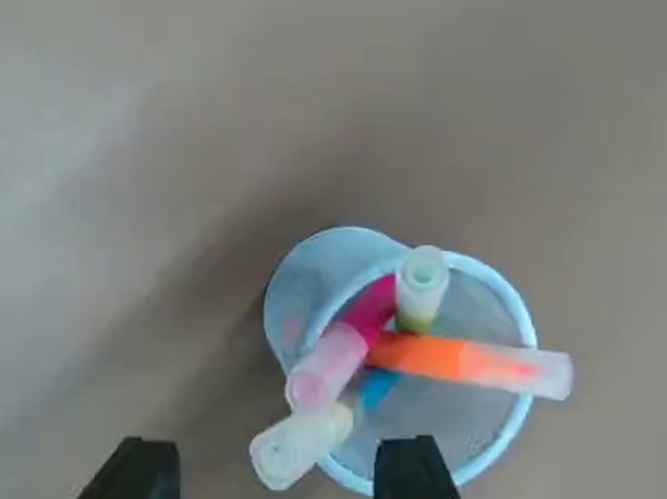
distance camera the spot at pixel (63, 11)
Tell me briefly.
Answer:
Roughly 238 millimeters.
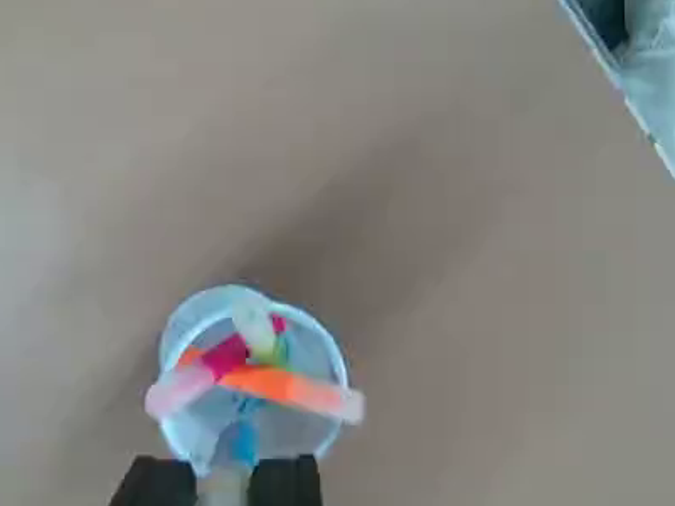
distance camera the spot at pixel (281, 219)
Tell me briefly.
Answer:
Roughly 391 millimeters.
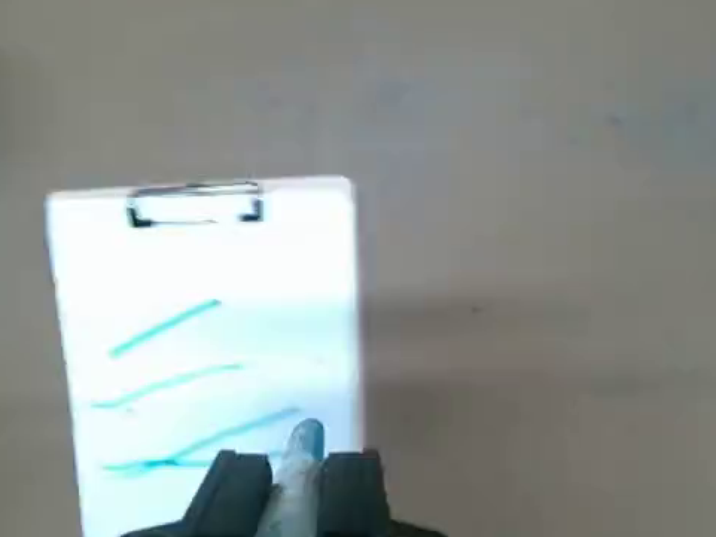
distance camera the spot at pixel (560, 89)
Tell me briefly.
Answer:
Roughly 407 millimeters.
